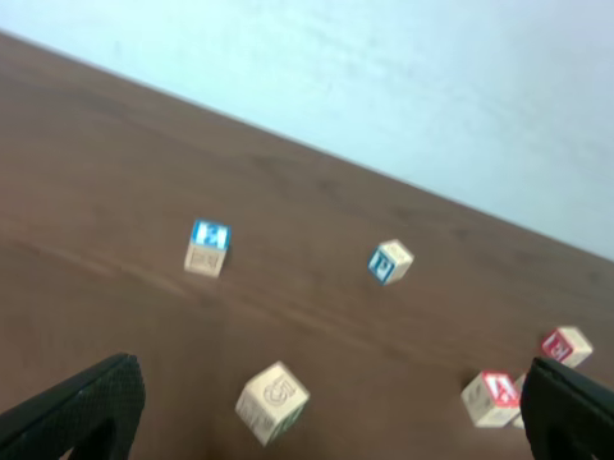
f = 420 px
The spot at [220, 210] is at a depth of 0.424 m.
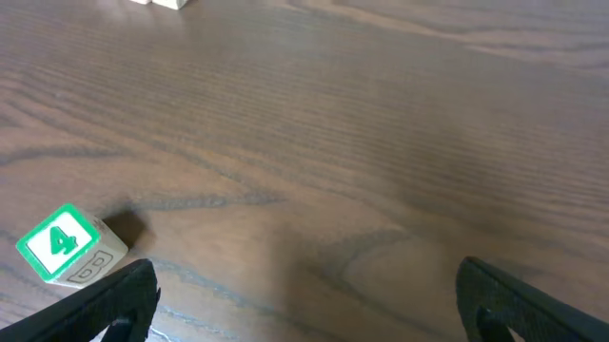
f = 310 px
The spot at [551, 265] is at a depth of 0.182 m.
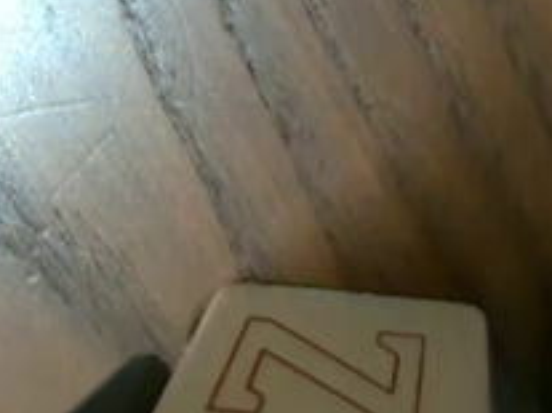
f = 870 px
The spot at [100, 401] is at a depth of 0.085 m.
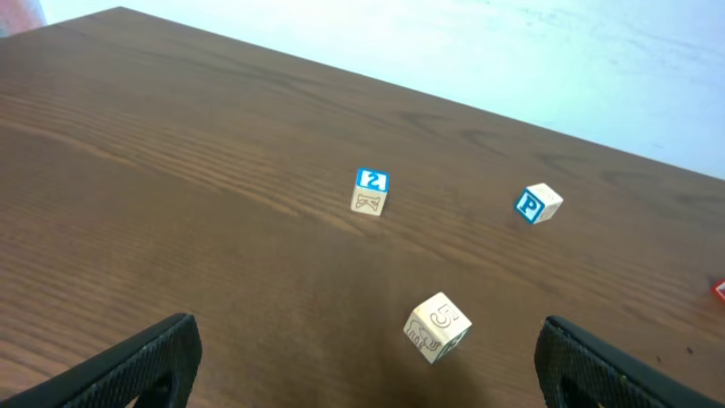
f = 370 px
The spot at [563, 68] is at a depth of 0.550 m.
